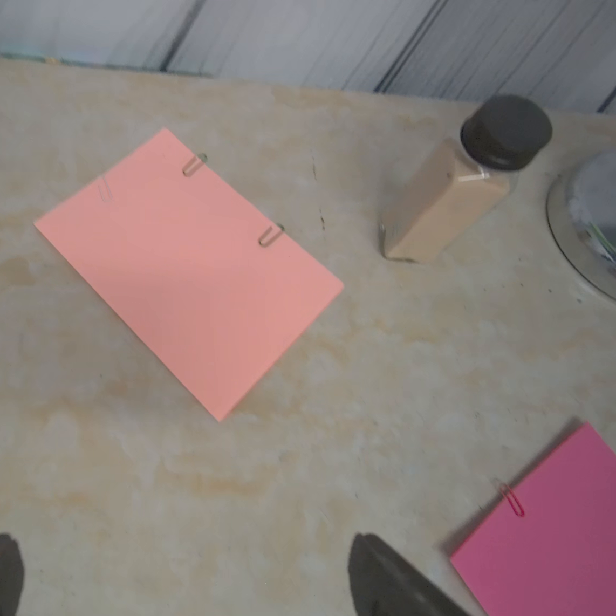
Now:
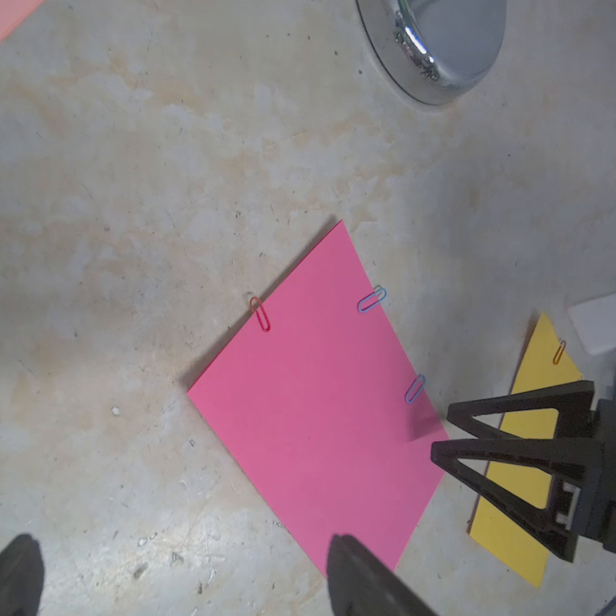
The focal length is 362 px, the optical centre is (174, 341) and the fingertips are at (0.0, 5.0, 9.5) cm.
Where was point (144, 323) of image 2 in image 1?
[406, 493]
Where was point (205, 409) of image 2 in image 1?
[467, 578]
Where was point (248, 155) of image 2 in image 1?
[480, 370]
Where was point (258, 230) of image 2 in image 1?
[497, 427]
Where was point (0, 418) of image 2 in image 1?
[308, 549]
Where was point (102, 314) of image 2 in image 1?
[374, 483]
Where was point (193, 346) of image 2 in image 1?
[448, 519]
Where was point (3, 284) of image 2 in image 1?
[312, 456]
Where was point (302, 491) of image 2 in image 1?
out of view
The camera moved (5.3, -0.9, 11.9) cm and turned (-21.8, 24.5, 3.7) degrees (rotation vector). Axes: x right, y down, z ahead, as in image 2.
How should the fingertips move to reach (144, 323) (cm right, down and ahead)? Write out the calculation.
In image 1: (406, 493)
Lens distortion: small
With the camera's turn undone = (406, 493) rotated by (21.8, -24.5, -3.7) degrees = (220, 327)
Shift in x = 220 - 144 = 76 px
Pixels from centre = 220 - 174 = 46 px
Depth = (focal length · move right - pixels from centre · move ahead) / shift = (362 · 5.3 - 46 · 11.9) / 76 = (1918.6 - 547.4) / 76 = 1371.2 / 76 = 18.0 cm
Right of the camera = (x - centre x) · depth / focal length = (144 - 174) · 18.0 / 362 = -1.5 cm
Down from the camera = (y - centre y) · depth / focal length = (323 - 341) · 18.0 / 362 = -0.9 cm
Offset = (right, down, depth) - fingertips = (-1.5, -0.9, 18.0) - (0.0, 5.0, 9.5) = (-1.5, -5.9, 8.5) cm
Would the fingertips close on that exact spot? no
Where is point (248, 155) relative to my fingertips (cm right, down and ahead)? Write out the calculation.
In image 1: (480, 370)
Lens distortion: small, but non-square pixels can throw off triangulation
Depth ≈ 20.1 cm
Right of the camera ≈ 4.1 cm
Down from the camera ≈ -9.7 cm
Offset = (right, down, depth) - fingertips = (4.1, -9.7, 20.1) - (0.0, 5.0, 9.5) = (4.1, -14.7, 10.6) cm
Would the fingertips close on that exact spot? no
